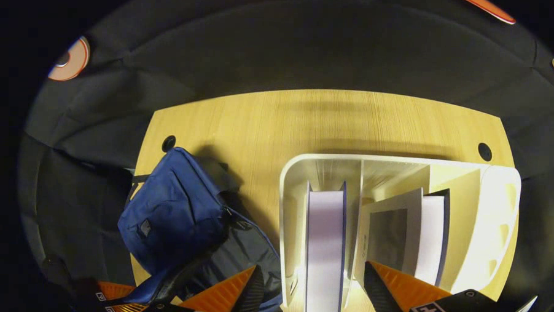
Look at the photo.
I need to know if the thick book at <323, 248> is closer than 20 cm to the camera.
yep

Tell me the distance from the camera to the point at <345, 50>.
26 cm

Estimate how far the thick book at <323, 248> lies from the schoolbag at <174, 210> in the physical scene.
30 cm

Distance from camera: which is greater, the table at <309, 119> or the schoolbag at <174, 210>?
the table

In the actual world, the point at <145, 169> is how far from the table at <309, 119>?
50 cm

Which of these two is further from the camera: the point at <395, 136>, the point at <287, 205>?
the point at <395, 136>

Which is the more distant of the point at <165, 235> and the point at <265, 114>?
the point at <265, 114>

